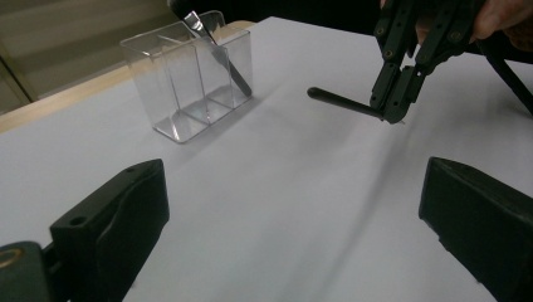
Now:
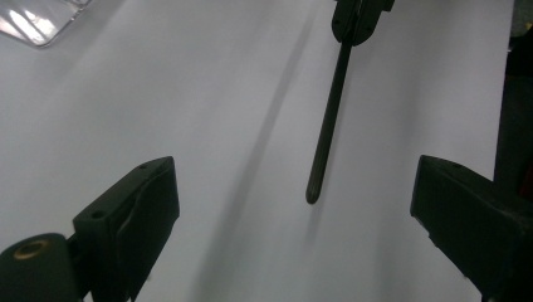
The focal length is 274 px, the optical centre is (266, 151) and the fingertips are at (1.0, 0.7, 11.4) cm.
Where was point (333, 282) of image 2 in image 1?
out of view
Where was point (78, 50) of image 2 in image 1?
[200, 148]
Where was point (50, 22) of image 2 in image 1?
[188, 132]
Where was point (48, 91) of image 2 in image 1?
[176, 167]
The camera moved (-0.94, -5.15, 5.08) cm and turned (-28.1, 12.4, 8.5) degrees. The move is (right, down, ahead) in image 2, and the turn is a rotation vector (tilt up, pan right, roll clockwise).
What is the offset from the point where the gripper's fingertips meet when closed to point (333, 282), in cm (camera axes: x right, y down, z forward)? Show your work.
Same point in image 1: out of view, so can't triangulate
Depth ≈ 14.6 cm
Right of the camera = (x − centre x) × depth / focal length = (333 − 266) × 14.6 / 274 = 3.6 cm
Down from the camera = (y − centre y) × depth / focal length = (282 − 151) × 14.6 / 274 = 7.0 cm
Offset = (right, down, depth) − fingertips = (3.6, 7.0, 14.6) − (1.0, 0.7, 11.4) = (2.6, 6.3, 3.2) cm
Between the fingers? no
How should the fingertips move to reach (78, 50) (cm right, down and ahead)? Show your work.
Same point in image 1: (200, 148)
Lens distortion: small
Without the rotation = (200, 148) rotated by (28.1, -12.4, -8.5) degrees = (106, 12)
Disparity in y = 12 − 50 = -38 px
Pixels from centre = 12 − 151 = -139 px
Depth = (focal length × move down − pixels from centre × move ahead) / disparity = (274 × (-5.15) − (-139) × 5.08) / (-38) = (-1411.1 − (-706.12)) / (-38) = -704.98 / (-38) = 18.6 cm
Right of the camera ≈ -13.0 cm
Down from the camera ≈ -6.9 cm
Offset = (right, down, depth) − fingertips = (-13.0, -6.9, 18.6) − (1.0, 0.7, 11.4) = (-14.0, -7.6, 7.2) cm
Between the fingers? no
